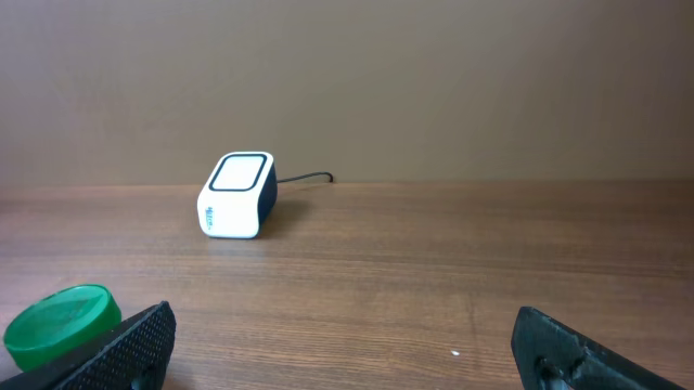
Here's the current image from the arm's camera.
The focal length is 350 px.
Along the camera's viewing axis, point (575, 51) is 0.505 m out.
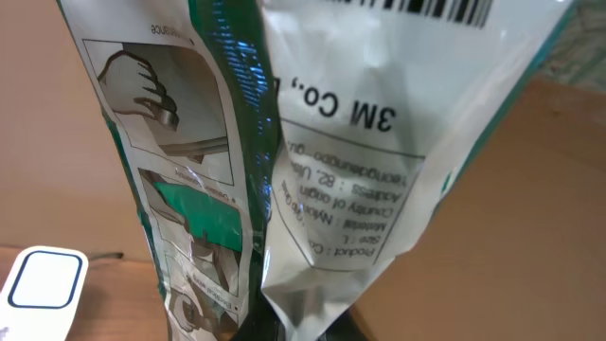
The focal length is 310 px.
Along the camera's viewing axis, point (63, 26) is 0.395 m out.
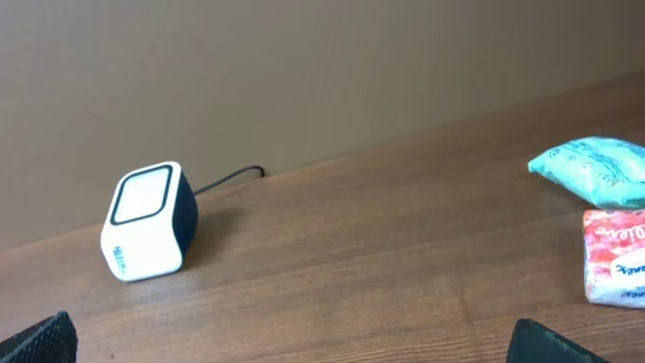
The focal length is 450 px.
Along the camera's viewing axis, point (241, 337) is 0.372 m out.
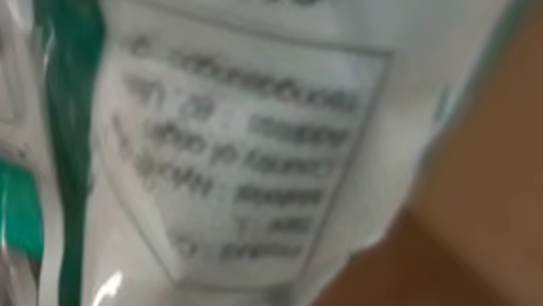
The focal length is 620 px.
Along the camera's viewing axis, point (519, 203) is 0.712 m out.
